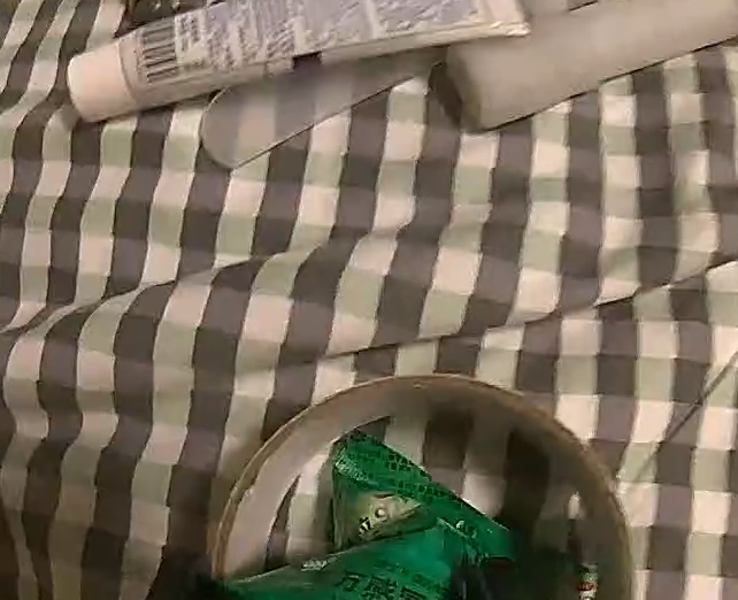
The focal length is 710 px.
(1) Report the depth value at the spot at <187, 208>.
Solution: roughly 17.7 centimetres
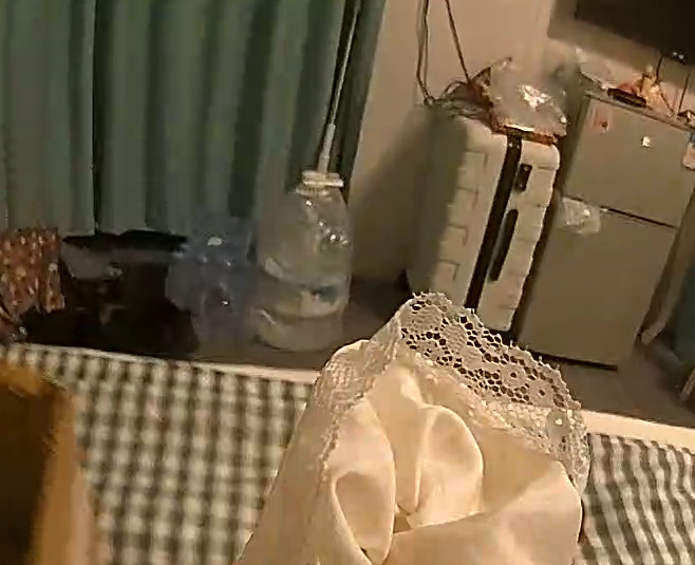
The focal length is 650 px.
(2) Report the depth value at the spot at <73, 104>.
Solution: roughly 188.5 centimetres
